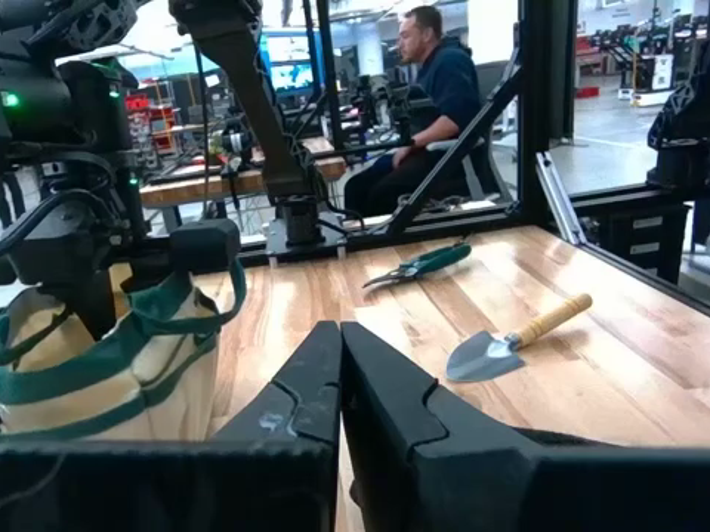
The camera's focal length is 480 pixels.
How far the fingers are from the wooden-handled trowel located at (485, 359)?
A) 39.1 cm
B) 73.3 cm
A
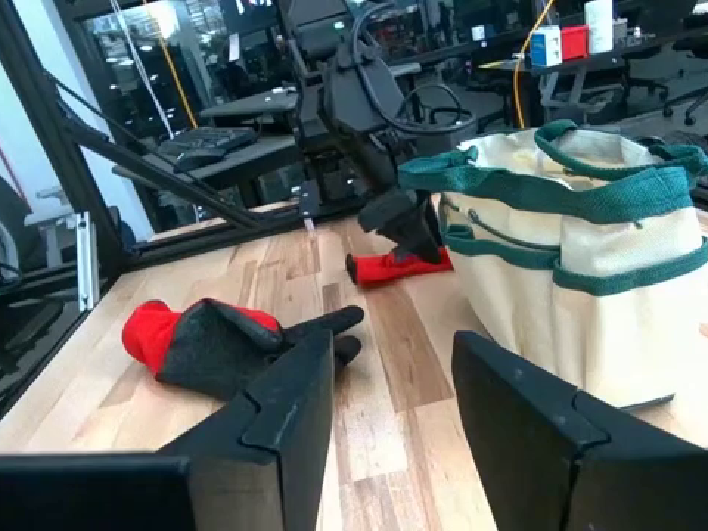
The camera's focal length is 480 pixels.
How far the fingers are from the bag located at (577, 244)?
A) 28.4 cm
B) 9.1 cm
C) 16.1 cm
C
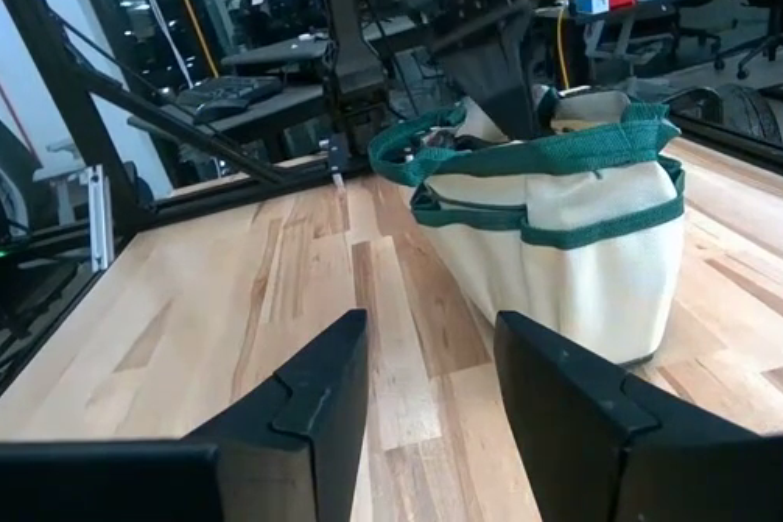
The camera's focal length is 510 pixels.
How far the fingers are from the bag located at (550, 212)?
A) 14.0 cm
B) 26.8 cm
A
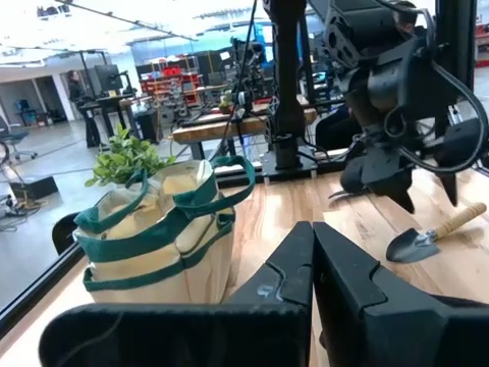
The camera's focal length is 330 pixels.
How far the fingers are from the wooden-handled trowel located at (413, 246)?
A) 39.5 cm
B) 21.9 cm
A
